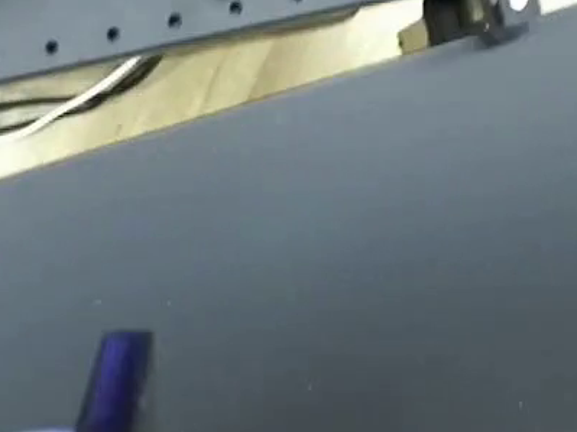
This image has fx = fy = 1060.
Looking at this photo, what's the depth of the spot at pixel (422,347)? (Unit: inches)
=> 21.4 in
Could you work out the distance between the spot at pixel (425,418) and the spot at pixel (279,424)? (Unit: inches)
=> 3.0 in
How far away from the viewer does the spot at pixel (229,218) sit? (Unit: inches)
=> 20.8 in
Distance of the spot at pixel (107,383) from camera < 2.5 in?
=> no
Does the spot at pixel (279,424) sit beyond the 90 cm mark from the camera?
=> no
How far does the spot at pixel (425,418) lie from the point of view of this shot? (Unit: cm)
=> 54.7 cm
